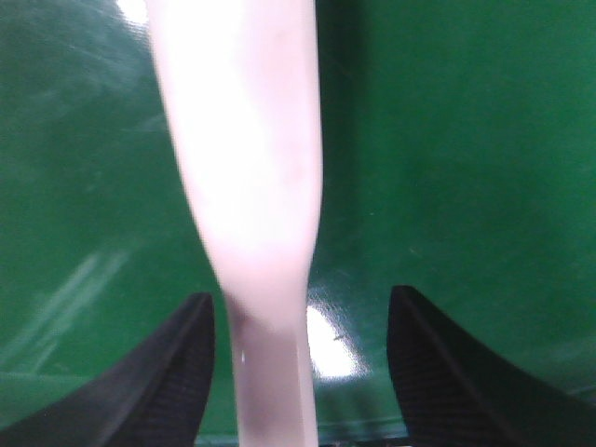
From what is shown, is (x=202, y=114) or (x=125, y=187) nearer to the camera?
(x=202, y=114)

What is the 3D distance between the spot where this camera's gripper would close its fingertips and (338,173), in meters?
0.074

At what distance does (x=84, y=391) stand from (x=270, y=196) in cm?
5.3

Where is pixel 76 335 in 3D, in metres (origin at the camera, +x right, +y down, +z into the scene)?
(-0.099, 0.057, 0.206)

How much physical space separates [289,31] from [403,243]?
11.7cm

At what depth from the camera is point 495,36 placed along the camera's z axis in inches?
6.28

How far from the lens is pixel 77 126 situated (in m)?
0.171

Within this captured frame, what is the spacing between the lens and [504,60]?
163 millimetres

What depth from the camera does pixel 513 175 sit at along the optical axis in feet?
0.586

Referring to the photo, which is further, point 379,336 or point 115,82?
point 379,336

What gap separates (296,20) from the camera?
9.6 centimetres

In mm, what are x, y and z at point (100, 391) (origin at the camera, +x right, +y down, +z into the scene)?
(-32, 29, 74)

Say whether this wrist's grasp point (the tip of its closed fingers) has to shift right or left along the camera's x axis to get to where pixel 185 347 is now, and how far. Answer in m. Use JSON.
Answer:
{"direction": "left", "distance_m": 0.023}

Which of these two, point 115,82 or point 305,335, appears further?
point 115,82

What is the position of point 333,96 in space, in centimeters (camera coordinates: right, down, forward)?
(1.2, -4.1, 16.7)

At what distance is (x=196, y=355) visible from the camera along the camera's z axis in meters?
0.101

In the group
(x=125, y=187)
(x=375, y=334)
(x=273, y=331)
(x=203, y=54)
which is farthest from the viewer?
(x=375, y=334)

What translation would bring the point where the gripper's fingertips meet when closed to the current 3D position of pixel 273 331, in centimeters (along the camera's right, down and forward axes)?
(-0.7, 0.2, 0.0)

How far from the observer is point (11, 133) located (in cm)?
17.2

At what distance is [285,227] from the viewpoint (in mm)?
109

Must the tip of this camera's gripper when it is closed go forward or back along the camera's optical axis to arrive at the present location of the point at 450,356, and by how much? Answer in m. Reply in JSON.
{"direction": "back", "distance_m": 0.037}

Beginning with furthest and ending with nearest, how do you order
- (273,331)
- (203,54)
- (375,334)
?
(375,334) > (273,331) > (203,54)

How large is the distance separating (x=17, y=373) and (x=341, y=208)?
0.553ft

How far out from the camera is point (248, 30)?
0.092 metres

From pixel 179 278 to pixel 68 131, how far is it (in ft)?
0.236

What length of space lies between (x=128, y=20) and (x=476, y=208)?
0.146 metres

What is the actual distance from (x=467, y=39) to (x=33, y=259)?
0.618ft
